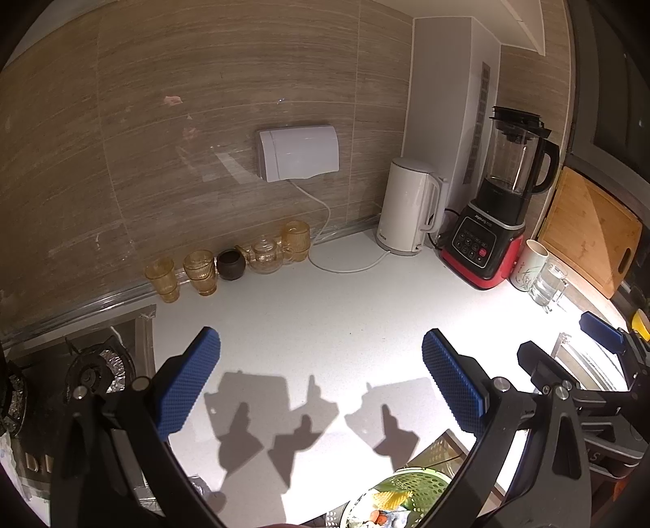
- I'd like the distance from the camera to the dark small pot @ (231, 264). Measure in centimetres. Reply in plain English.
- Somewhere near 55.7 centimeters.
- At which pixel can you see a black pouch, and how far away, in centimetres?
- I don't see a black pouch.
- Find how much deeper the point at (475, 159) is than the point at (464, 320) in this image. Measure in centimetres. Reply in plain English.
- 10.9 centimeters, approximately.
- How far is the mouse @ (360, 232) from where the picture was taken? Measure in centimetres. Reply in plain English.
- I don't see any mouse in this image.
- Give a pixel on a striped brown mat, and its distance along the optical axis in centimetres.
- I'd need a view that shows the striped brown mat, and this one doesn't.
